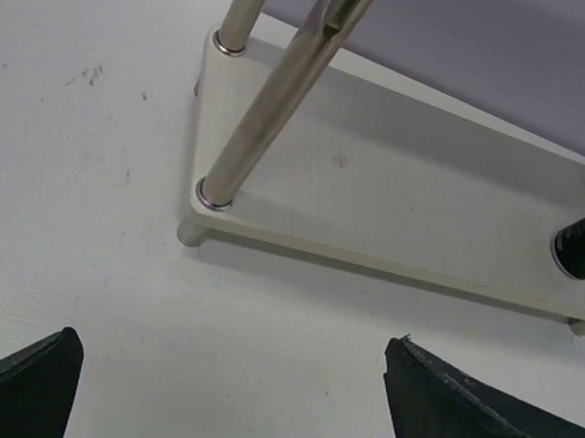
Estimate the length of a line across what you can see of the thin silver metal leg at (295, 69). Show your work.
True span ≈ 2.1 cm
Endpoints: (280, 59), (313, 81)
Span in the image = √((313 - 280)² + (81 - 59)²) = 40 px
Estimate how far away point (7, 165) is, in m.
0.416
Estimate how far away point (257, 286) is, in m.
0.465
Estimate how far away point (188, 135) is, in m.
0.495
